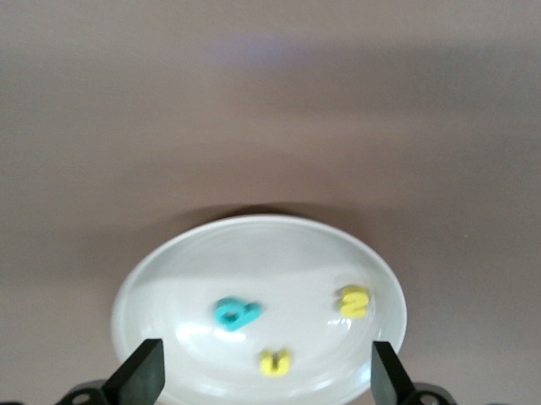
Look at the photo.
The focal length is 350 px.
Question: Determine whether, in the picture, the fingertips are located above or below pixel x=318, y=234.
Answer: below

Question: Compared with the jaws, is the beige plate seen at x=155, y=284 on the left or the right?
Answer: left

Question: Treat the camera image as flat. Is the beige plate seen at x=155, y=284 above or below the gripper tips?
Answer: above

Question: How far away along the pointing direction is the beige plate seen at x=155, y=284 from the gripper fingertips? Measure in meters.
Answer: 0.07

